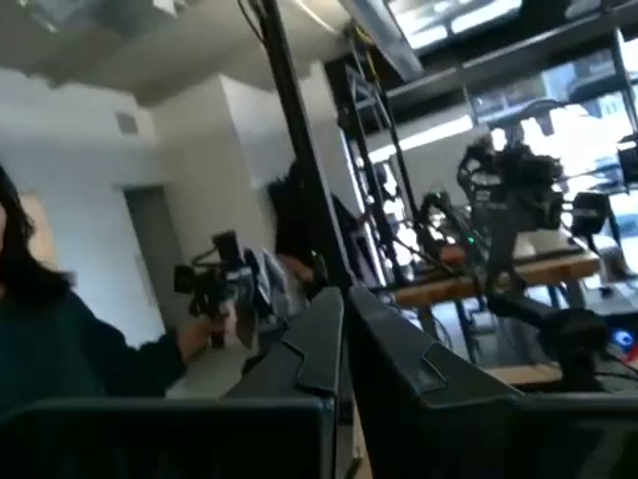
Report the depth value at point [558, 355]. Maybe 2.5 ft.
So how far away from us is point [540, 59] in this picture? Roughly 14.4 ft from the viewpoint.
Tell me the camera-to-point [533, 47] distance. I'd estimate 14.4 ft.
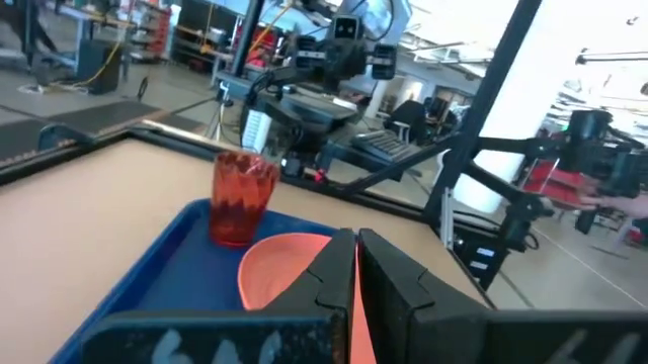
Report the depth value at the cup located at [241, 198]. Maybe 1.6 ft.
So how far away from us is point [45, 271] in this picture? Roughly 1.2 ft from the viewpoint.
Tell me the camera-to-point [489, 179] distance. I'd estimate 3.1 ft.
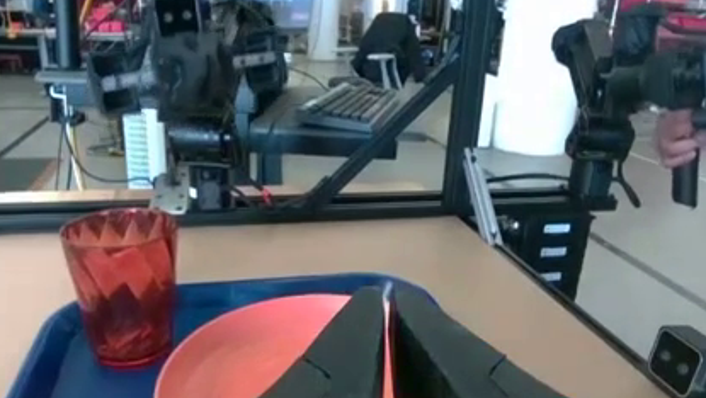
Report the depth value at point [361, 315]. Maybe 0.3 ft.
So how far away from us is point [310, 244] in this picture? Roughly 2.7 ft from the viewpoint.
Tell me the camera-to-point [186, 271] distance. I'd estimate 2.3 ft.
